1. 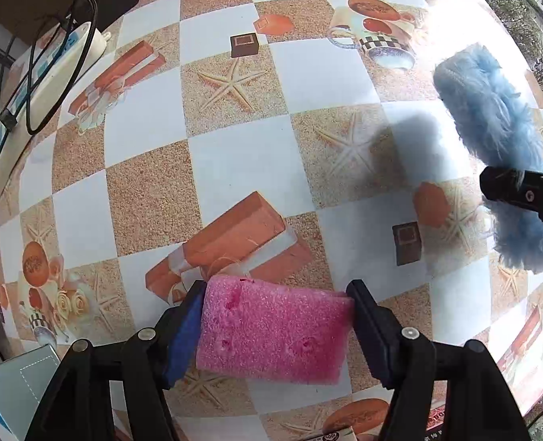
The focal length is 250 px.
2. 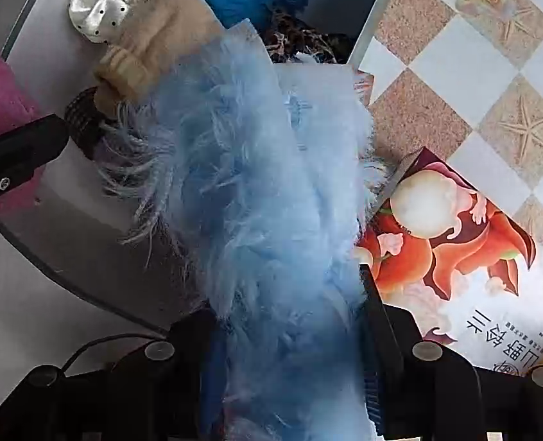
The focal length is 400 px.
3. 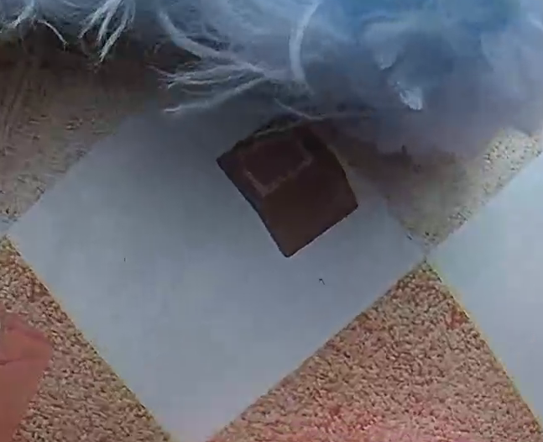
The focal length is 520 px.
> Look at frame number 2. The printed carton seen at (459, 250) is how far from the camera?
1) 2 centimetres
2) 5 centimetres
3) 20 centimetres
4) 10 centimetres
3
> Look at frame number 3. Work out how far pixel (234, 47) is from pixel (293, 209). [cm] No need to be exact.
4 centimetres
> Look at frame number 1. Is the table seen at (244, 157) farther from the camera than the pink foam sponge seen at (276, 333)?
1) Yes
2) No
1
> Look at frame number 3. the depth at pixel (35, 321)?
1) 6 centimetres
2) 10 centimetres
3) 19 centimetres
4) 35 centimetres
2
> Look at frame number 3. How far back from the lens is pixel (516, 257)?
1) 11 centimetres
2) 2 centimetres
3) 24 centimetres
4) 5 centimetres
1
